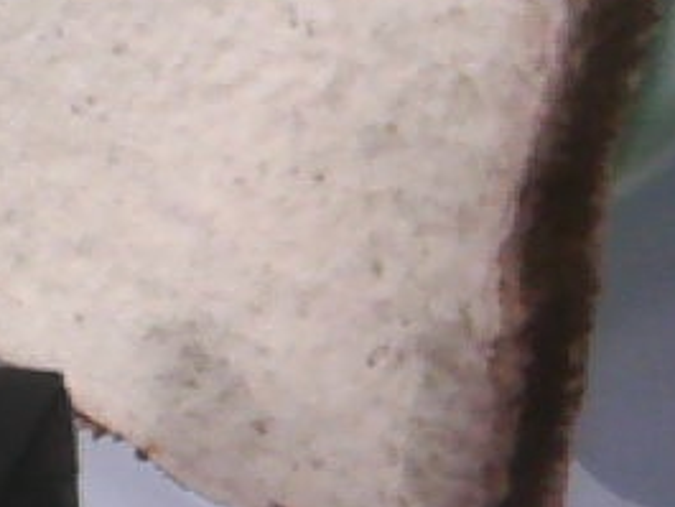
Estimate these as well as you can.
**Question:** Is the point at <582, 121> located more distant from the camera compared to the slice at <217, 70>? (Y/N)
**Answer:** N

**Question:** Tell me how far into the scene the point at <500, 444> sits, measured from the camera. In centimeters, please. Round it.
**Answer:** About 13cm from the camera.

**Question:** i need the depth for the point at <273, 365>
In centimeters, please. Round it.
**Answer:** 15cm.

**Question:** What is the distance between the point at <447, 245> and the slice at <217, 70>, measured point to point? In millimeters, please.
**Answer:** ~38mm

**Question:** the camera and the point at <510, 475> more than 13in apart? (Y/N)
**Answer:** N

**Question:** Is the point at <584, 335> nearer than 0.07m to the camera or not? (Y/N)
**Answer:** N

